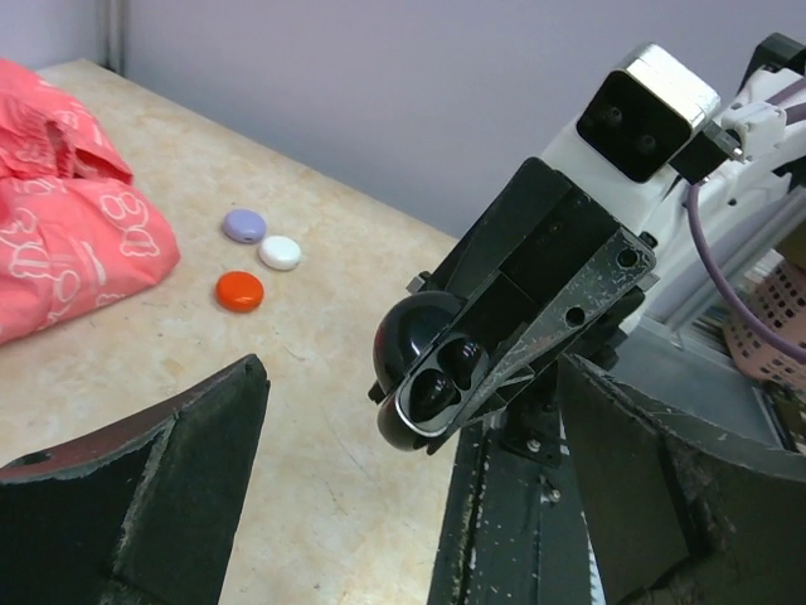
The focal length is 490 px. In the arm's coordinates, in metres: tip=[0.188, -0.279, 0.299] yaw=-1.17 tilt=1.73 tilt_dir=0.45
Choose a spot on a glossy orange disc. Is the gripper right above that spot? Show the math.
Glossy orange disc: at (239, 290)
Spot straight below the gripper: (410, 370)
Gap right in the image: about -0.105 m
Gap up in the image: about 0.293 m
Image right, in the arm's axes = (cos(yaw), sin(yaw)) = (cos(-1.17), sin(-1.17)) = (0.390, -0.921)
Image up, in the arm's axes = (-sin(yaw), cos(yaw)) = (0.921, 0.390)
Move = gap right * image right + gap up * image up = -0.105 * (0.390, -0.921) + 0.293 * (0.921, 0.390) = (0.229, 0.211) m
New position = tip + move = (0.188, -0.279) + (0.229, 0.211) = (0.417, -0.068) m
Length of the move = sqrt(0.229^2 + 0.211^2) = 0.311 m
Lined up (within 0.02 m)? 0.311 >= 0.02, so no
